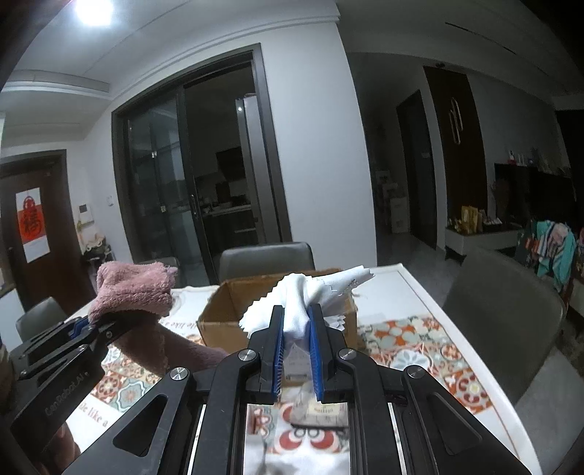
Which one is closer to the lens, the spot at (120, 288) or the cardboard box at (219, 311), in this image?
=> Closer: the spot at (120, 288)
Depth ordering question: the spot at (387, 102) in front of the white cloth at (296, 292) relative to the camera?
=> no
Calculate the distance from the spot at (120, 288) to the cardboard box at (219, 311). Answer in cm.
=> ~28.4 cm
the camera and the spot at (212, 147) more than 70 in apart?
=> yes
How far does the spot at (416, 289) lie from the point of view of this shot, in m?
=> It's roughly 0.550 m from the lens.
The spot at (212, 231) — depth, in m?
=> Around 3.633 m.
